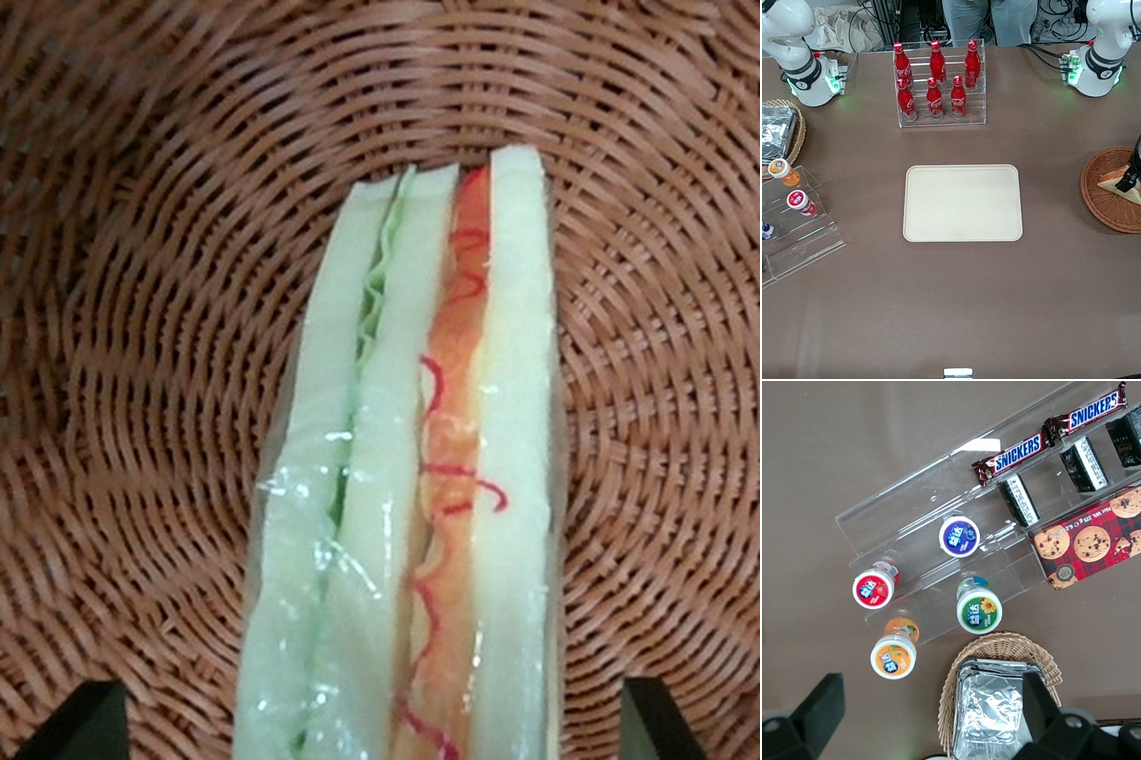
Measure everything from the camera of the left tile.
Prompt: What is the distance between the surface at (752, 672) and the surface at (647, 463), measured point to point in metres? No need to be exact.
Response: 0.07 m.

Prompt: What distance is there between the surface at (219, 245) and the surface at (640, 446) in metres? No need to be exact.
Response: 0.12 m.

Prompt: Depth estimate for the surface at (201, 572), please. Answer in metres. No need to be exact.
Response: 0.24 m.

Prompt: From this vantage point, how far off is the surface at (647, 463) in metres? No need to be exact.
Response: 0.21 m.

Prompt: Straight-line distance, the surface at (303, 219) to the surface at (201, 572) in metres? No need to be exact.
Response: 0.10 m.

